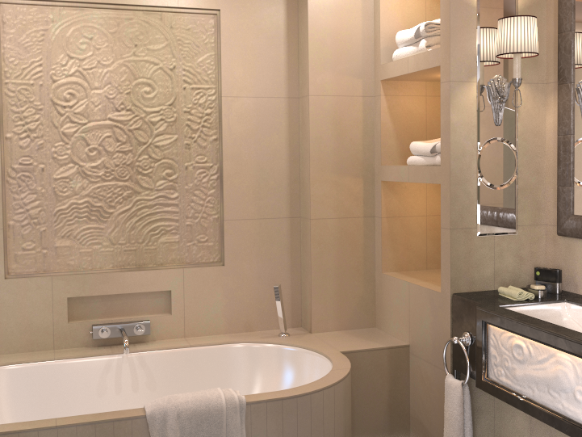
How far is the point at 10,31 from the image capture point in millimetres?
3358

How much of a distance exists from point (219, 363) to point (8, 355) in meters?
1.00

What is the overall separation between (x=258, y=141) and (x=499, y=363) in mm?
1680

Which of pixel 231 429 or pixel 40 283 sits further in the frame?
pixel 40 283

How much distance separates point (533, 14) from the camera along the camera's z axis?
3.18 meters

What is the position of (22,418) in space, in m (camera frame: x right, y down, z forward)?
(-1.21, 0.90, 3.25)

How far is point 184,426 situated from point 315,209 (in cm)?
146

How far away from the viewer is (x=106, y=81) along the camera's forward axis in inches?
138

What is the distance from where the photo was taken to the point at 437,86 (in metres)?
3.82

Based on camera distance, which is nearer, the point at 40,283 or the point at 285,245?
the point at 40,283

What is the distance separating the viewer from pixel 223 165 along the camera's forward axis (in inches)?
146

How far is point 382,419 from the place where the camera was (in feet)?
11.5

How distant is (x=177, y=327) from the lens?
370 centimetres

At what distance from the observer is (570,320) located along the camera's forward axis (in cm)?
293

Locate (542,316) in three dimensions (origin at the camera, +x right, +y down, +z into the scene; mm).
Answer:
(1025, 397, 2932)

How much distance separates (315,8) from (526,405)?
2163mm

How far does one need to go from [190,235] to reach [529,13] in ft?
6.40

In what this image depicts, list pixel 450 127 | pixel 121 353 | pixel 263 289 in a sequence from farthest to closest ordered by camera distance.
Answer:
pixel 263 289
pixel 121 353
pixel 450 127

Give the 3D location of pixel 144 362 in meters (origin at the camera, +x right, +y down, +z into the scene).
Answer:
(-0.71, 0.69, 3.48)

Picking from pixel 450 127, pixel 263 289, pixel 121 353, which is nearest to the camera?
pixel 450 127

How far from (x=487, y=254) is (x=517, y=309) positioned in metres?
0.36

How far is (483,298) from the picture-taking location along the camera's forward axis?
3.02 m
